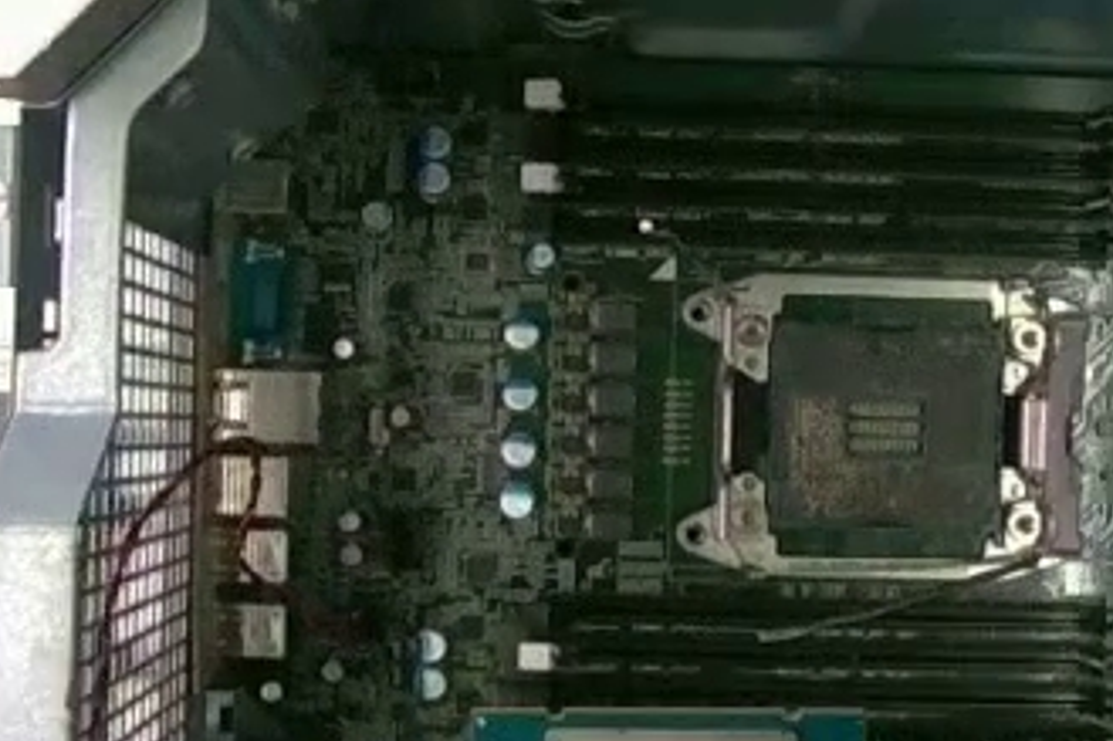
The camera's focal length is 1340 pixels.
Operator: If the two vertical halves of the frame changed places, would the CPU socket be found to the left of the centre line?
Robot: Yes
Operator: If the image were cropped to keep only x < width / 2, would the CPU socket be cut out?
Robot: Yes
